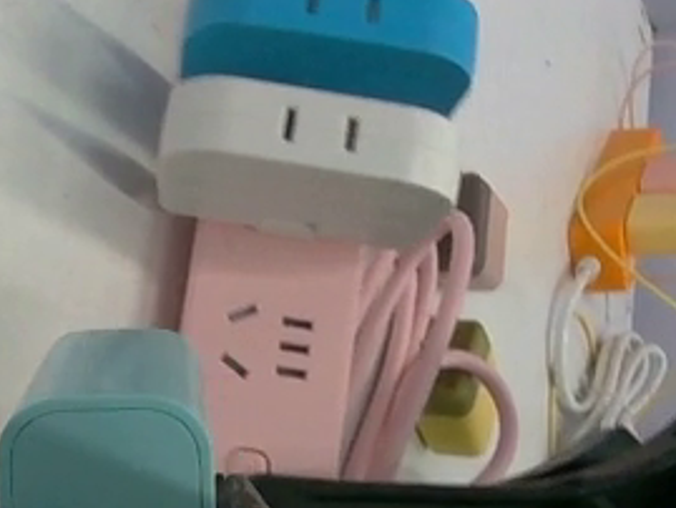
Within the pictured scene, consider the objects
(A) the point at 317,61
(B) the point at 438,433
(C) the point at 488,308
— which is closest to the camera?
(A) the point at 317,61

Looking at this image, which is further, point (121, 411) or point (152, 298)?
point (152, 298)

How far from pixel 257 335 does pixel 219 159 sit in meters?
0.059

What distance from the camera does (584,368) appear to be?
66.1cm

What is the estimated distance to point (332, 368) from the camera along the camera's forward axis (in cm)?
25.3

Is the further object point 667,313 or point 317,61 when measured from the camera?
point 667,313

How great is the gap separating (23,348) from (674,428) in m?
0.156

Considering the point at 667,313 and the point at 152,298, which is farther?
the point at 667,313

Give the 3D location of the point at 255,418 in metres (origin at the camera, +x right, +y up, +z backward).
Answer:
(-0.021, -0.042, -0.247)

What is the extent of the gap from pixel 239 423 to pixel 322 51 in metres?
0.095

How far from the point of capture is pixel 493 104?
51.3cm

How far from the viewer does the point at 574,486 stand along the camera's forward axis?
0.233 m

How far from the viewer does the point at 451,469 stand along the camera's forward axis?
1.463 ft

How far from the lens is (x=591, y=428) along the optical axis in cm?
61.7

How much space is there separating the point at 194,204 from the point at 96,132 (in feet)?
0.100

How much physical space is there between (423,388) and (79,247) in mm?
148

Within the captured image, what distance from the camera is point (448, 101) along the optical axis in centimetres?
22.1

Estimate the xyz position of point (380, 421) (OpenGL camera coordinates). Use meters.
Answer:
(0.013, -0.055, -0.325)

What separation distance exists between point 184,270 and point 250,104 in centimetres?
7.5

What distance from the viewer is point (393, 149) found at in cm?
20.9

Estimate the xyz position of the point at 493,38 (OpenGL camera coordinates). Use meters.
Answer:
(0.075, 0.106, -0.513)

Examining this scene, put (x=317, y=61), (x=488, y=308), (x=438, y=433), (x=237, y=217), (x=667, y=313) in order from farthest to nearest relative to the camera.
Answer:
(x=667, y=313)
(x=488, y=308)
(x=438, y=433)
(x=237, y=217)
(x=317, y=61)

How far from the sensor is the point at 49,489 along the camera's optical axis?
116 millimetres
